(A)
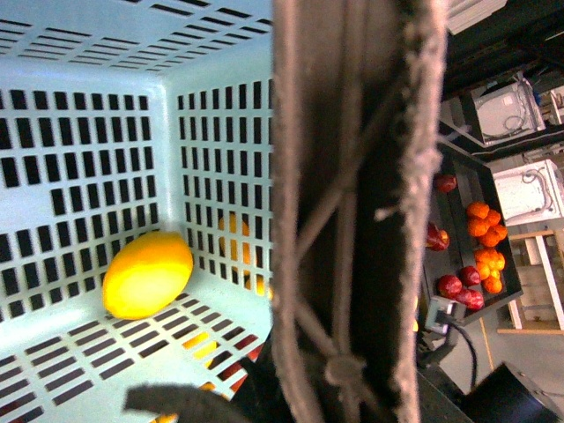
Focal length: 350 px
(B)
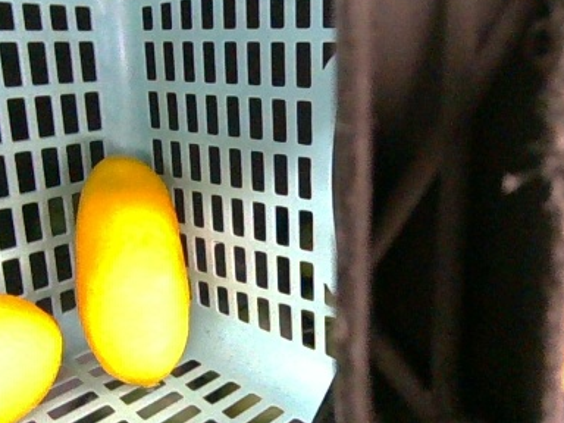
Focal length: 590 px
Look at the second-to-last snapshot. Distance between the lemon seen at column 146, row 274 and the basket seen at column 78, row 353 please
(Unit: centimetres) 7.5 centimeters.
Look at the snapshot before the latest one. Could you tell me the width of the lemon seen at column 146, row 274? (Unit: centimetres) 8.5 centimeters.
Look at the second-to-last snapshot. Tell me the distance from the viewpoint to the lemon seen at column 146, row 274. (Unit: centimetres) 29.0 centimeters.
